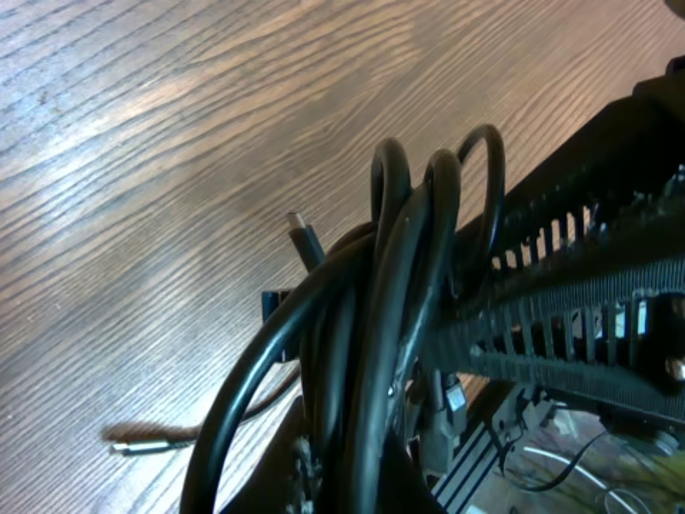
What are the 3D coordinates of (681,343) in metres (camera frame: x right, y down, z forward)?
(0.077, 0.020, 0.103)

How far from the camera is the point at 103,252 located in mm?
241

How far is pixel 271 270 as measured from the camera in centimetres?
30.0

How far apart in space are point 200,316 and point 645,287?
0.234 metres

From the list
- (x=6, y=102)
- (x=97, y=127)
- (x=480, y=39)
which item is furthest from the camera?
(x=480, y=39)

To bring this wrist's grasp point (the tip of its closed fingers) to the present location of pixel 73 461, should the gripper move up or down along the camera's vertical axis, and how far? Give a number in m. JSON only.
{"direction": "down", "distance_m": 0.074}

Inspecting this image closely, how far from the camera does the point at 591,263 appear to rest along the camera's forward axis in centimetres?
9.9

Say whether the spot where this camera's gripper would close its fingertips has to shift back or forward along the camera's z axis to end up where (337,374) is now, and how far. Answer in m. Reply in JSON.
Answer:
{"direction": "back", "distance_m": 0.021}

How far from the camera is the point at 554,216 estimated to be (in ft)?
0.425

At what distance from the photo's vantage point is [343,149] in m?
0.322

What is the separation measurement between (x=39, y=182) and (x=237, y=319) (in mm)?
129

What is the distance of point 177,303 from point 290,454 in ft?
0.710

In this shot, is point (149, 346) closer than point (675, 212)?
No

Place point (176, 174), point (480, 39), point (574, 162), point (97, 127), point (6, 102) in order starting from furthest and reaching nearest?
1. point (480, 39)
2. point (176, 174)
3. point (97, 127)
4. point (6, 102)
5. point (574, 162)

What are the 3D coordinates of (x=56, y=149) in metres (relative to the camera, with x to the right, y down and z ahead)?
(-0.138, -0.052, 0.224)

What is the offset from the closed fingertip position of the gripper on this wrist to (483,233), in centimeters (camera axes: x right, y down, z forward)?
(4.0, -4.1, 3.5)

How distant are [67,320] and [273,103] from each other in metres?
0.168

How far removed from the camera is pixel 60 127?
0.734 feet

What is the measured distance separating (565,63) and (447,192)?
1.550 feet

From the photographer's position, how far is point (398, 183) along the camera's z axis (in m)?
0.094

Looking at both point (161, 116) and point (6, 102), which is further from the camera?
point (161, 116)

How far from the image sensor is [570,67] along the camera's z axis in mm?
479

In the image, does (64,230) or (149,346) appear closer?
(64,230)

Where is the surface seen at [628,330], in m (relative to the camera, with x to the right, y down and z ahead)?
(0.068, 0.017, 0.108)

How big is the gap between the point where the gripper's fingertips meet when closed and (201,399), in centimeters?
21.1

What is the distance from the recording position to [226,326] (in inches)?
11.25

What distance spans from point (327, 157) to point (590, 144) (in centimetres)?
20.9
